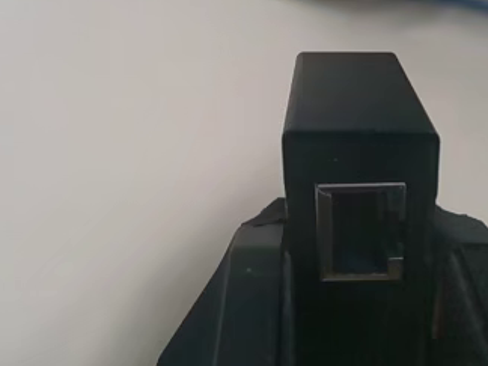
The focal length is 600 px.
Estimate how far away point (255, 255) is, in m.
0.080
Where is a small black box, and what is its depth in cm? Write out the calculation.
Position in the image: (362, 204)
Edges: (292, 262), (428, 262)
Size in the image = 428 − 292 = 136 px
Physical size ≈ 1.8 cm
Distance from the camera = focal length × physical size ÷ size in the image = 600 × 1.8 ÷ 136 = 7.9 cm
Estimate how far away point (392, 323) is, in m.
0.082
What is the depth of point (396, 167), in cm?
7.7
